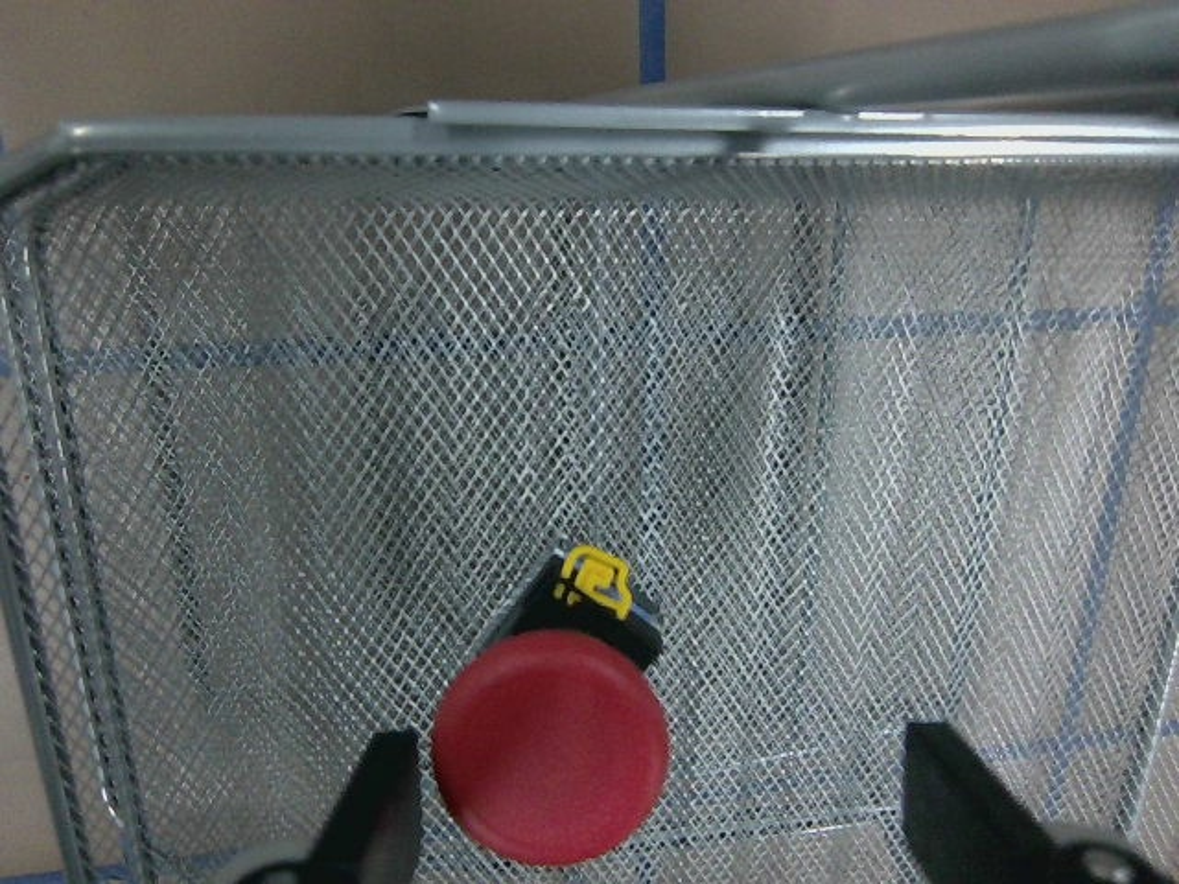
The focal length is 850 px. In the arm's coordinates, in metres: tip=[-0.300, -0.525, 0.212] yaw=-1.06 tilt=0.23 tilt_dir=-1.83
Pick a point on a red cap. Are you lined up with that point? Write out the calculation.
Red cap: at (549, 728)
Spot straight below the gripper: (657, 756)
Error right in the image ≈ -0.020 m
Error up in the image ≈ 0.015 m
Image right, in the arm's axes = (cos(yaw), sin(yaw)) = (cos(-1.06), sin(-1.06)) = (0.489, -0.872)
Image up, in the arm's axes = (-sin(yaw), cos(yaw)) = (0.872, 0.489)
Move = error right * image right + error up * image up = -0.020 * (0.489, -0.872) + 0.015 * (0.872, 0.489) = (0.003, 0.025) m
Goal = tip + move = (-0.300, -0.525) + (0.003, 0.025) = (-0.297, -0.500) m
Length of the move = sqrt(0.003^2 + 0.025^2) = 0.025 m
Lined up (within 0.02 m)? 0.025 >= 0.02, so no
